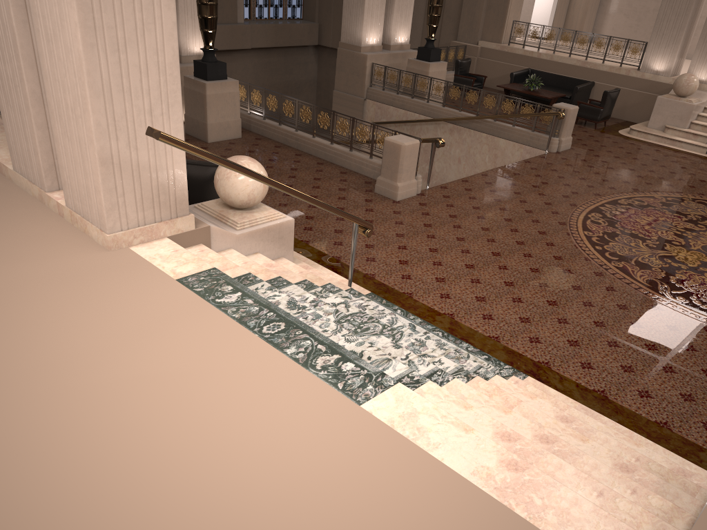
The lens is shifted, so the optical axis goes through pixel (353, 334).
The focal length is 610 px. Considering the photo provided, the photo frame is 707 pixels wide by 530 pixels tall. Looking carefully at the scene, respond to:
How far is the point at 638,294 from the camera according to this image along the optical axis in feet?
22.6

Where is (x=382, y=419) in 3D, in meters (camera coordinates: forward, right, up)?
(3.19, 0.15, -0.44)

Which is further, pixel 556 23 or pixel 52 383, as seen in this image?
pixel 556 23

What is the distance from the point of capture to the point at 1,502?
2539 millimetres

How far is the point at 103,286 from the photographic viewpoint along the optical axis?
4.10 meters

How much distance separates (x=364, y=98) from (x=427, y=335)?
1088 centimetres

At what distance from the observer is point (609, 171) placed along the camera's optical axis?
36.1 feet

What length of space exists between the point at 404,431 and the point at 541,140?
10272mm

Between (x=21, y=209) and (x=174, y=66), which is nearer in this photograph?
(x=174, y=66)

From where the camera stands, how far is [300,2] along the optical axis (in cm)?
2105

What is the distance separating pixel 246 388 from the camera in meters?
3.31

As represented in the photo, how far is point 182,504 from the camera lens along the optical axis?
8.57 feet

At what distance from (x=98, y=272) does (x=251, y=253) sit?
161 centimetres

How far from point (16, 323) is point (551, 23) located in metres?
20.6

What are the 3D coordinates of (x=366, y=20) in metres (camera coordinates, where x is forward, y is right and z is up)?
(13.90, 0.31, 7.19)

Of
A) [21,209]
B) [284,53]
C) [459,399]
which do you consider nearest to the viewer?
[459,399]

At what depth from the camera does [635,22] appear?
19.3 m

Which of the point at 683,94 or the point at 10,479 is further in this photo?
the point at 683,94

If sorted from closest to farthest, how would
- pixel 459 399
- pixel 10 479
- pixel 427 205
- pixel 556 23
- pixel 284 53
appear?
pixel 10 479 → pixel 459 399 → pixel 427 205 → pixel 556 23 → pixel 284 53

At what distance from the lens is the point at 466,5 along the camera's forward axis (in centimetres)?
1699

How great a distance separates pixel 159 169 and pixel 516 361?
11.2 ft

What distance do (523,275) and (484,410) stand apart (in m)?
3.69

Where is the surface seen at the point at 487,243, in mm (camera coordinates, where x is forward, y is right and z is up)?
(7746, 1701, 1166)
